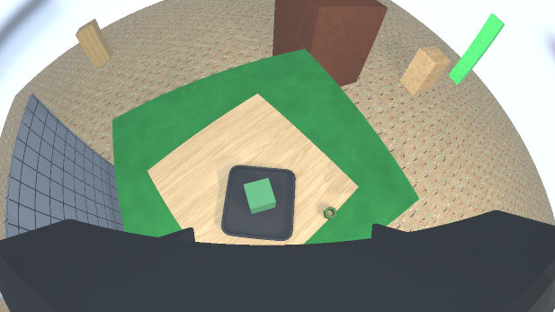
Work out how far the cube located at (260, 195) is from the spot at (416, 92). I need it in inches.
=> 91.1 inches
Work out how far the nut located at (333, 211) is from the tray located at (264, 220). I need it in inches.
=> 6.0 inches
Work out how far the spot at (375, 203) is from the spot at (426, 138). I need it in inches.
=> 70.1 inches
